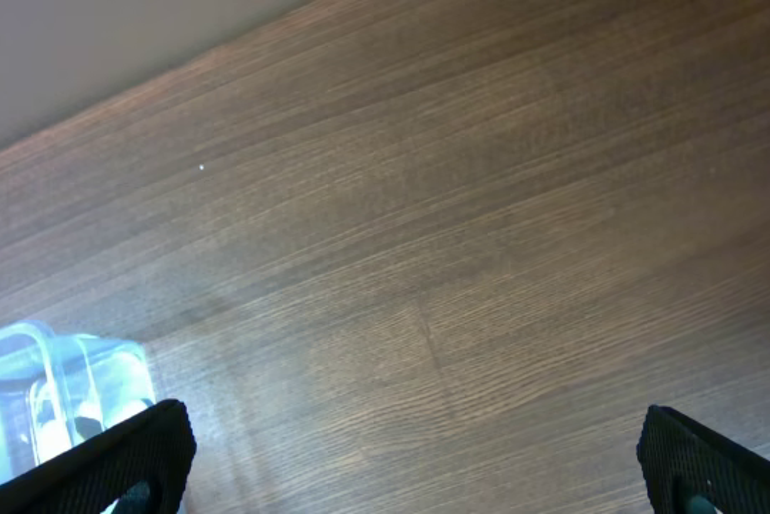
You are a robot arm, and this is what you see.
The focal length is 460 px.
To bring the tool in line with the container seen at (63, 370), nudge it left.
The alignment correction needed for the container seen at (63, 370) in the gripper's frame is 0.24 m to the left and 0.13 m down.
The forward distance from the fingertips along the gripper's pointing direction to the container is 0.18 m.
